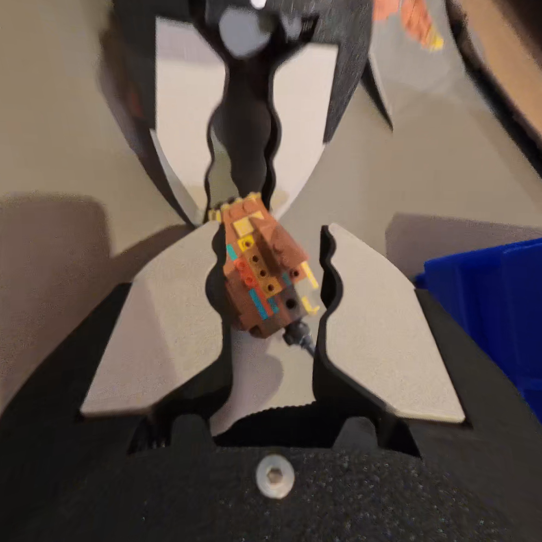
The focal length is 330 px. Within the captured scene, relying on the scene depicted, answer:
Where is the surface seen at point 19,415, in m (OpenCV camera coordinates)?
(-0.047, 0.026, 0.064)

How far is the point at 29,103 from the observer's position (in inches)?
6.14

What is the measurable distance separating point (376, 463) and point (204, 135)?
5.20 inches

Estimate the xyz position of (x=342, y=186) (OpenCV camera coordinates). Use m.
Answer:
(0.050, -0.062, 0.226)

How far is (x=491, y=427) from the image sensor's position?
0.207 feet

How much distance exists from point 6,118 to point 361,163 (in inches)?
8.26

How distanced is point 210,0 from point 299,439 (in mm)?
210

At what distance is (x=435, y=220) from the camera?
0.261 metres

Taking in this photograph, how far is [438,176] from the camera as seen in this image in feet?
0.875

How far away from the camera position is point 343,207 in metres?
0.226

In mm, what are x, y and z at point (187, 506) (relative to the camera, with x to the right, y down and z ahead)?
(-12, 33, 49)

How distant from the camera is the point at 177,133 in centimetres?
13.7

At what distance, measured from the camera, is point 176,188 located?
0.156 meters

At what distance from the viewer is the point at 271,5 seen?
111mm

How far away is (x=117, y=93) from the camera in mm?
172

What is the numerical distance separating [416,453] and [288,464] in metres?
0.024
